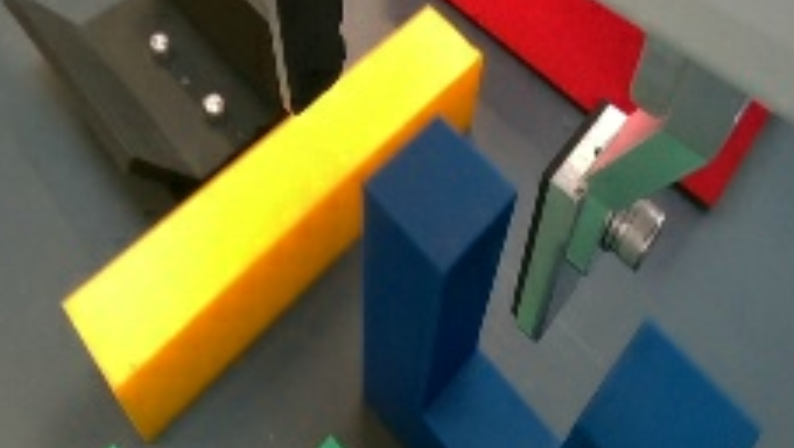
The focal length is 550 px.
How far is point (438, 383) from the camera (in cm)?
18.3
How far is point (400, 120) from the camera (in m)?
0.243
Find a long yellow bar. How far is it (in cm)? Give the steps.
Position in the image: (169, 313)
Edge pixels: (104, 374), (457, 34)
Size in pixels = sqrt((457 - 104)^2 + (374 - 34)^2) = 490 px
Physical size ≈ 19.4 cm
Depth = focal length * physical size / size in pixels = 550 * 19.4 / 490 = 21.8 cm
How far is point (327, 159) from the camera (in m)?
0.232
